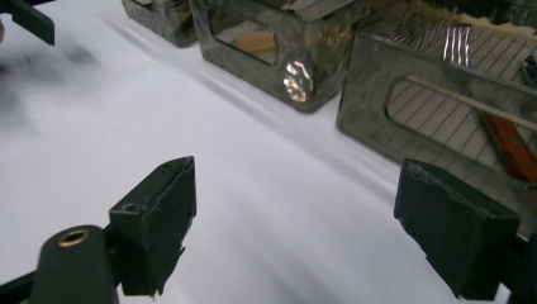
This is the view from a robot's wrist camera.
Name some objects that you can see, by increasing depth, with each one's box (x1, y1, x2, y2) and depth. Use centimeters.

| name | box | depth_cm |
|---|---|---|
| brown wooden handle utensil | [481, 111, 537, 182] | 17.0 |
| gray transparent plastic bin | [190, 0, 393, 111] | 19.2 |
| gray transparent plastic bin | [337, 1, 537, 236] | 22.9 |
| beige wooden block | [237, 30, 276, 52] | 28.5 |
| gray transparent plastic bin | [122, 0, 196, 47] | 29.2 |
| metal fork | [443, 24, 471, 67] | 29.7 |

